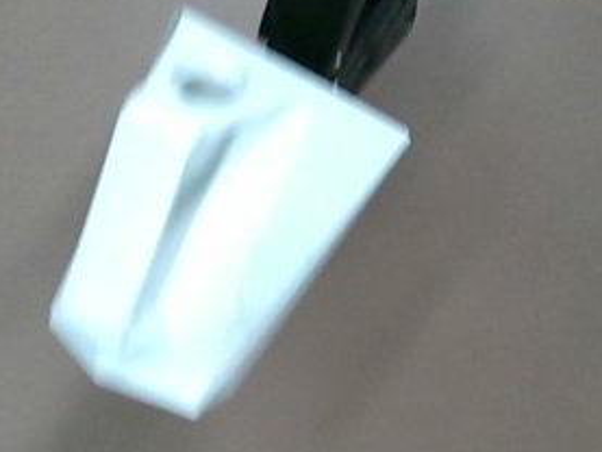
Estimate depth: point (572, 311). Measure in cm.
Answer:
Approximately 64.7 cm
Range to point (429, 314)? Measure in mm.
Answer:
Approximately 623 mm
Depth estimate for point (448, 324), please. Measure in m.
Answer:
Approximately 0.626 m
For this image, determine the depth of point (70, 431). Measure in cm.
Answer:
Approximately 56.5 cm
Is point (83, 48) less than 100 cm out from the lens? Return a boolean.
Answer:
True
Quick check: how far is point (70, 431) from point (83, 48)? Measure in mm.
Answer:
Approximately 261 mm
